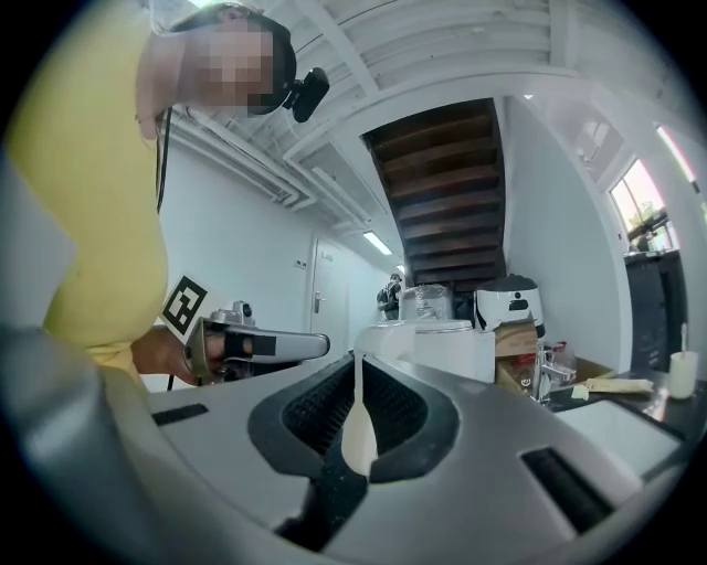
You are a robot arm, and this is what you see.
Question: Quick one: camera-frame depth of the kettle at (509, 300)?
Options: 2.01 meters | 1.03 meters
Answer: 1.03 meters

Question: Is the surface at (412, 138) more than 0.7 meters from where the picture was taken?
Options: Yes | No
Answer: Yes

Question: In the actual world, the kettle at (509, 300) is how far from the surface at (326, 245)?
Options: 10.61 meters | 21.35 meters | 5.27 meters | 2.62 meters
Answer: 2.62 meters

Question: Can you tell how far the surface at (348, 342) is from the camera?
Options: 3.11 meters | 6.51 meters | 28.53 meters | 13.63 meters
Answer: 3.11 meters

